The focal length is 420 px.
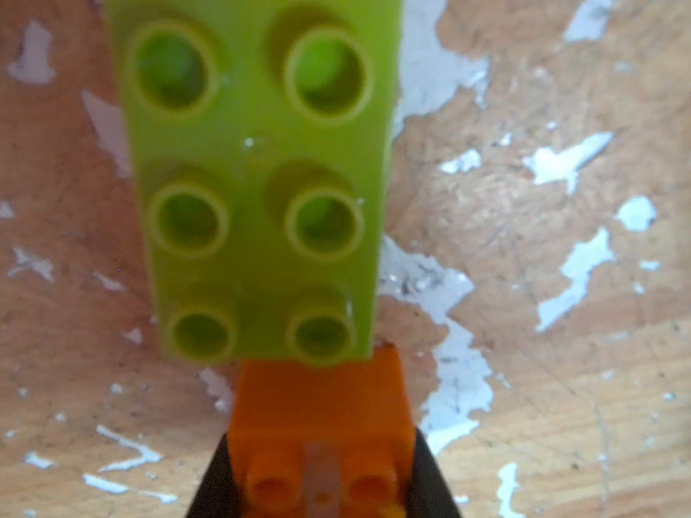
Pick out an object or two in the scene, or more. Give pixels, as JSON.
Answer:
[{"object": "lime-green six-stud plastic brick", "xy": [255, 160]}, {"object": "small orange studded plastic brick", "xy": [321, 403]}]

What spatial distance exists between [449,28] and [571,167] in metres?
0.031

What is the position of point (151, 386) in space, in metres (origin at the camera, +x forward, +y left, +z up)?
(0.092, 0.042, -0.025)

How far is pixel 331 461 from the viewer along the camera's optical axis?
2.99 inches

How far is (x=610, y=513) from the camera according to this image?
0.125 meters

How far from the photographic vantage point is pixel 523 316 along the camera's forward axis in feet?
0.291

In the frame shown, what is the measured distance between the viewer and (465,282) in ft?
0.274

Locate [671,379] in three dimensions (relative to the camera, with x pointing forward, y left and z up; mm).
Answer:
(100, -72, -24)

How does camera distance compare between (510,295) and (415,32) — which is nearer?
(415,32)

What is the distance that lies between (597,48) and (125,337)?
0.097 metres

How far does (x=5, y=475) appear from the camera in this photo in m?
0.103

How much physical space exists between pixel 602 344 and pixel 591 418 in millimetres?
21

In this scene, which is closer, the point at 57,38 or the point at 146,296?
the point at 57,38

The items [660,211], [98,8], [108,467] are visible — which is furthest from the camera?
[108,467]

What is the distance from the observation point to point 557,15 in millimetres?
61

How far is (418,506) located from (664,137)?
7.2 cm

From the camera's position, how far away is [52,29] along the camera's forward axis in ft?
0.186

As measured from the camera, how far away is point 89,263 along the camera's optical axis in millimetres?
76
